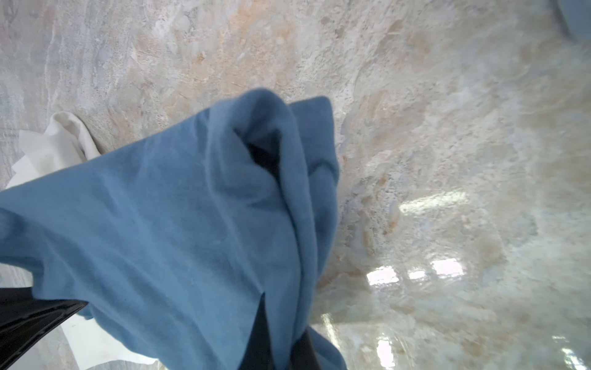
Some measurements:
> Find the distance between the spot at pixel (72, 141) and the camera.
Around 25.2 centimeters.
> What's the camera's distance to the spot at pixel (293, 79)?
Close to 16.0 centimeters.
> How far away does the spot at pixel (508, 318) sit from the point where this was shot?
Approximately 13.8 centimeters.
